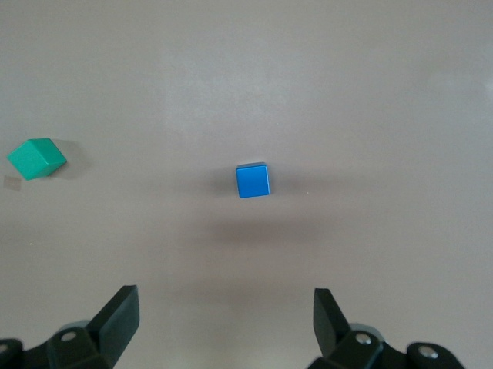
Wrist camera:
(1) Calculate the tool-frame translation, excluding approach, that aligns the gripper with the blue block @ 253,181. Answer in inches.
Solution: right 0.9 in, up 1.1 in
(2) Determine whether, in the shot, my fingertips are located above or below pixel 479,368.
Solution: above
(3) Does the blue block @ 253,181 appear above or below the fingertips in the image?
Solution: above
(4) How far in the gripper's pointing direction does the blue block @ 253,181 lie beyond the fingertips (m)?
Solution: roughly 0.323 m
